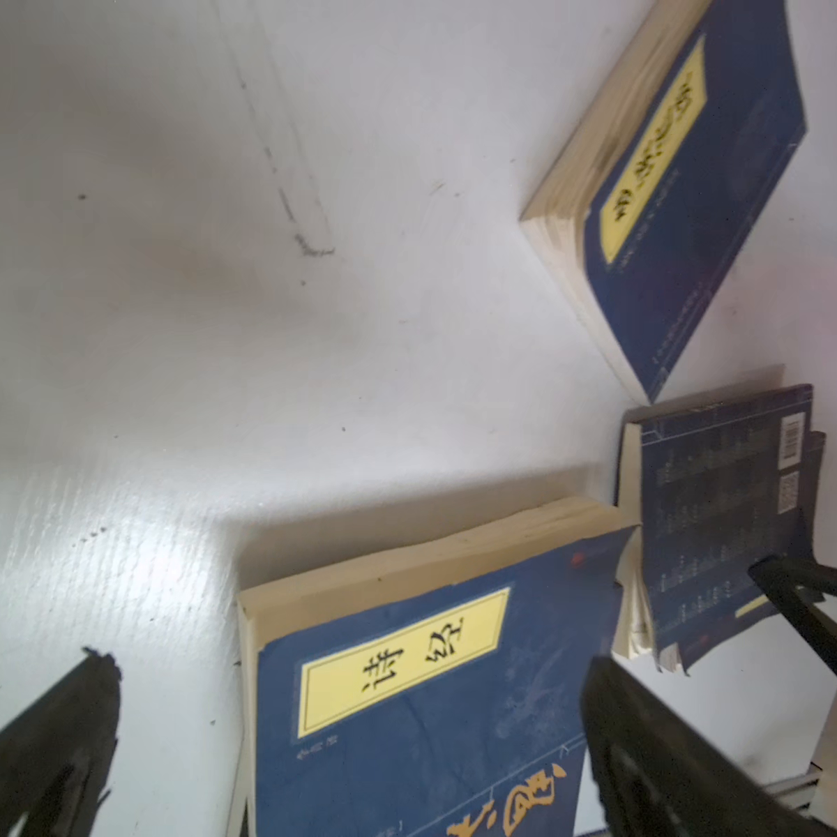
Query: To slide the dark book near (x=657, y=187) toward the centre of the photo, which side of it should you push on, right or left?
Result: right
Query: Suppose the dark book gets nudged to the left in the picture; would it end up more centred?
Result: yes
